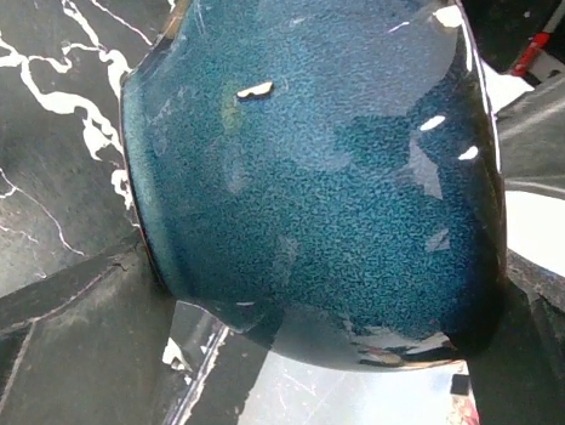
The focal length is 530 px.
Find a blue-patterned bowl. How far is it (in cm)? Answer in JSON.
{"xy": [309, 139], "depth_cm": 9.0}
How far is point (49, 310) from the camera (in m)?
0.08
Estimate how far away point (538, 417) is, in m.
0.09
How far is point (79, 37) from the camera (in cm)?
30.2
